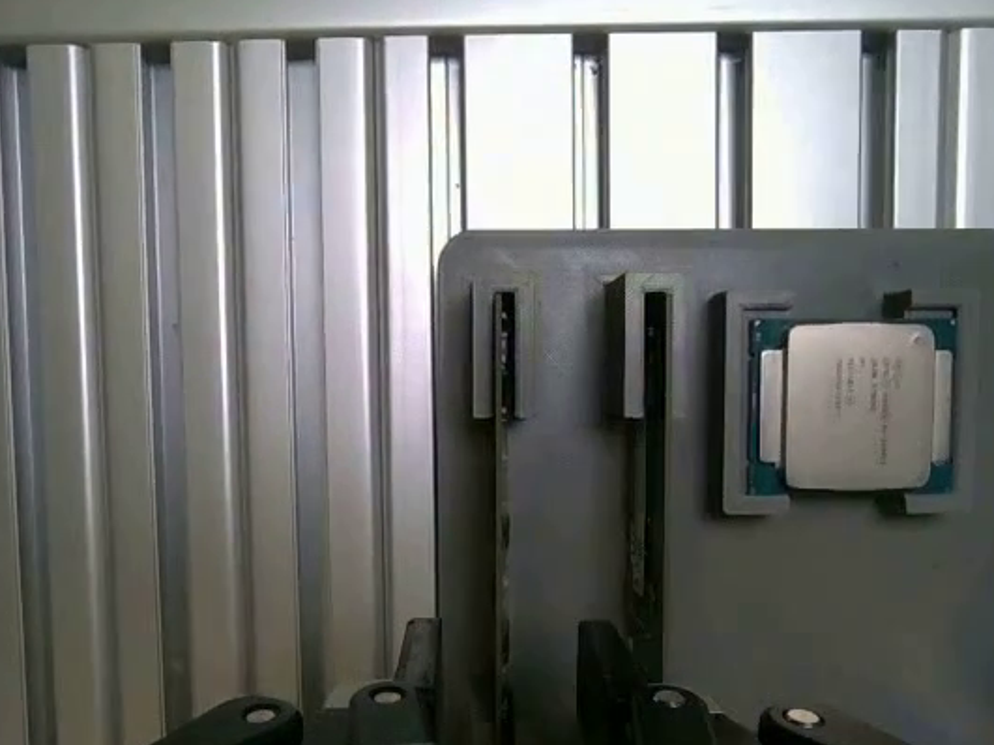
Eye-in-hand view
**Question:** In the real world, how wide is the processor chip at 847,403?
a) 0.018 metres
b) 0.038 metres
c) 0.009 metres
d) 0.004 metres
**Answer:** b

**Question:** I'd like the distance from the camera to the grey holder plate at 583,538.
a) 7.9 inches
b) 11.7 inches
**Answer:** a

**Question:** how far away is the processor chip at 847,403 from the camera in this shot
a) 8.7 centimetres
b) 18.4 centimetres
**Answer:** b

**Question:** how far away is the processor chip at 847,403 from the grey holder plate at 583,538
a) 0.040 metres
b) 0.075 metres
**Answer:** b

